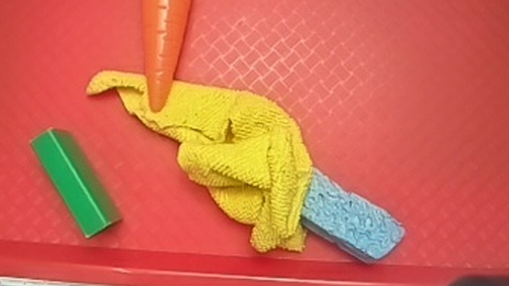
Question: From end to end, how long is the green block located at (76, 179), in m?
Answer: 0.060 m

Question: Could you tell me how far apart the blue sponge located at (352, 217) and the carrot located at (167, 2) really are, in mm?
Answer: 152 mm

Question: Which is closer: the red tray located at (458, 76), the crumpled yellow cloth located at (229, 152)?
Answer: The crumpled yellow cloth

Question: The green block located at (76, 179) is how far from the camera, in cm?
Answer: 25.9 cm

